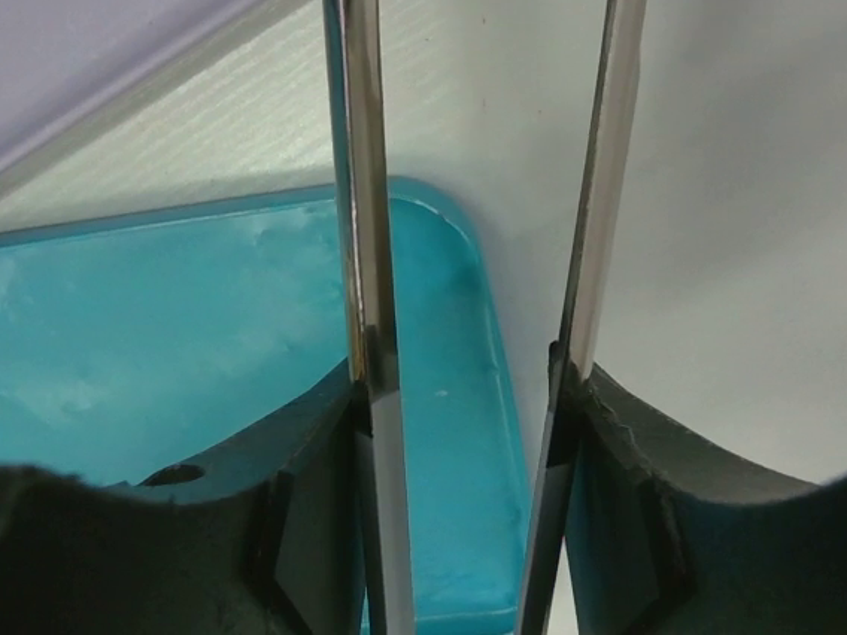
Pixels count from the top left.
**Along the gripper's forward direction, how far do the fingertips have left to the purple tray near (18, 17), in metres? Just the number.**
0.052

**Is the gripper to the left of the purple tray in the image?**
No.

